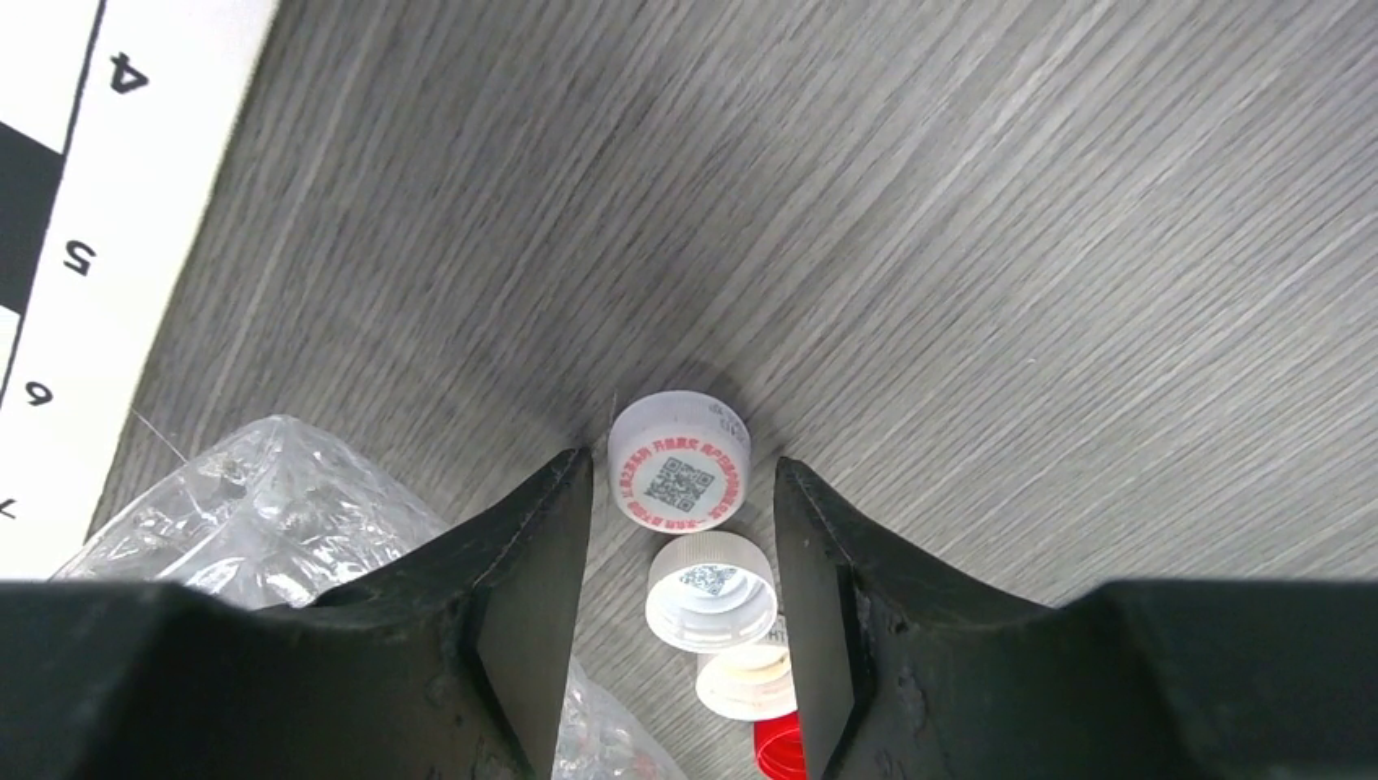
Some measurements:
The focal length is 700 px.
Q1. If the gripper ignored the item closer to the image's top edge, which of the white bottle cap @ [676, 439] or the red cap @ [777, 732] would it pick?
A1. the red cap

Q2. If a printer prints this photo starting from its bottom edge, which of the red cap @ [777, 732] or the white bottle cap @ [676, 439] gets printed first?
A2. the red cap

